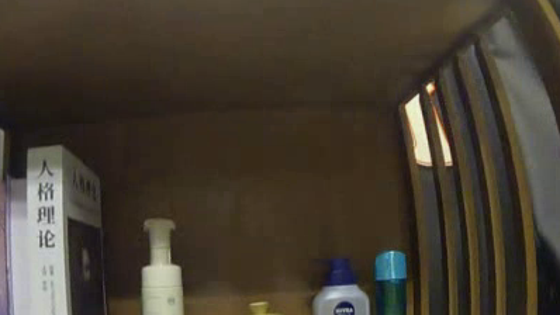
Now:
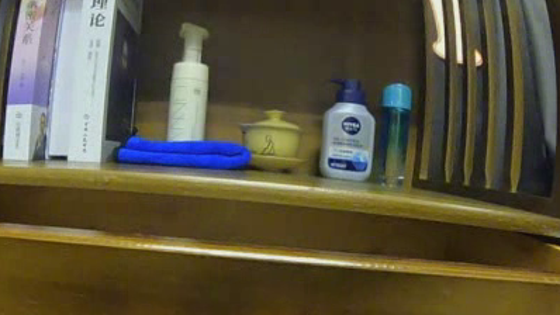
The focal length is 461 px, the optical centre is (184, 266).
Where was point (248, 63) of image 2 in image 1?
[222, 239]
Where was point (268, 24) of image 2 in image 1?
[238, 190]
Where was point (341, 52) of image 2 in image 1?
[321, 208]
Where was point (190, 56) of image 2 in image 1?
[159, 257]
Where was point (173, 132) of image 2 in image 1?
out of view
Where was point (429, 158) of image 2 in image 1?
out of view
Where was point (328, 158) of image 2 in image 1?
out of view
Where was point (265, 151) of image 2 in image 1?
out of view
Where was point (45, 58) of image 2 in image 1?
out of view
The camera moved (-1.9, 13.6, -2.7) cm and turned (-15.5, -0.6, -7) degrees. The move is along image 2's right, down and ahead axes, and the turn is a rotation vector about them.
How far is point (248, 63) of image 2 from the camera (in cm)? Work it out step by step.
Same point in image 1: (222, 239)
Lens distortion: too large to triangulate
Estimated depth ≈ 57.1 cm
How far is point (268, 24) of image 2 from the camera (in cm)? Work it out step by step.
Same point in image 1: (238, 190)
Lens distortion: too large to triangulate
Estimated depth ≈ 55.3 cm
